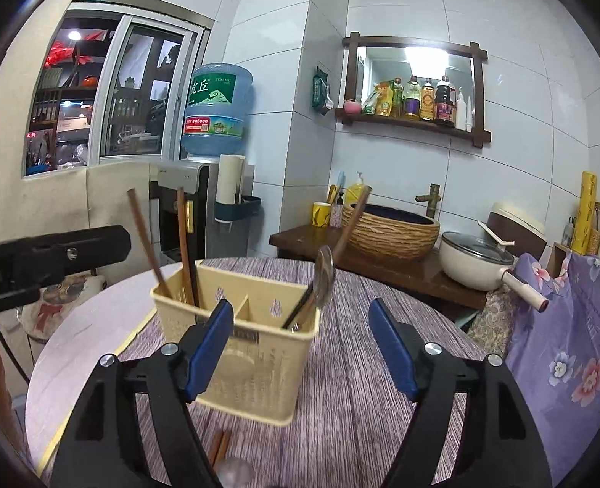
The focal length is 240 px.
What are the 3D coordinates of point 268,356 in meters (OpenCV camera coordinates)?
(-0.024, 0.087, 0.165)

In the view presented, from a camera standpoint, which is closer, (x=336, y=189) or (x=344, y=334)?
(x=344, y=334)

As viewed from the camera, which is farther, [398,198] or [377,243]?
[398,198]

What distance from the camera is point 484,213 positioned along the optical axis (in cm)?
82.9

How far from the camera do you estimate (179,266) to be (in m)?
0.521

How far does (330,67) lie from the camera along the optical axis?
0.904 meters

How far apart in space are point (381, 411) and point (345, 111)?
1.143 metres

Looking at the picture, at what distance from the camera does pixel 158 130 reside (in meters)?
0.852

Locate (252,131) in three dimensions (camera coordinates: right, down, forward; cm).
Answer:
(-20.3, -47.9, 90.4)

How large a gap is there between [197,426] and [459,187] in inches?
46.61

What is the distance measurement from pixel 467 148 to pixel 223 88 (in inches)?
41.99

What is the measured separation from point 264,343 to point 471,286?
2.232 feet

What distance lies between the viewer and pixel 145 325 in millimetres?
314

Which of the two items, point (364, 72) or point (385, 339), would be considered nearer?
point (385, 339)

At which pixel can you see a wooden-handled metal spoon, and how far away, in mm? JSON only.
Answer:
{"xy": [325, 276], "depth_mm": 174}

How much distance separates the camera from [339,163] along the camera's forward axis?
115.3 centimetres

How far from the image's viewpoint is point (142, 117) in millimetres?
768

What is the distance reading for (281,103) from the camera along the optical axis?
31.82 inches
